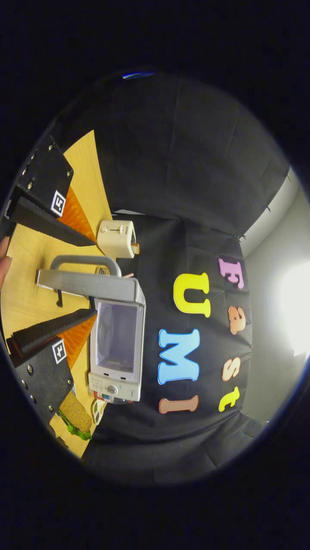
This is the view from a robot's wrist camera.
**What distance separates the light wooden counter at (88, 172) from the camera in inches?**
13.7 in

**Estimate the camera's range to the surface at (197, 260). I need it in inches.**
38.5 in

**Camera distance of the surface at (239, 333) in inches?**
33.5 in

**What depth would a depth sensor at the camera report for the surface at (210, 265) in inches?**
38.9 in

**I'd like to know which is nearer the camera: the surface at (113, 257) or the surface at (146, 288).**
the surface at (113, 257)

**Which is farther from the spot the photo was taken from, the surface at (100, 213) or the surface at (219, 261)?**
the surface at (219, 261)

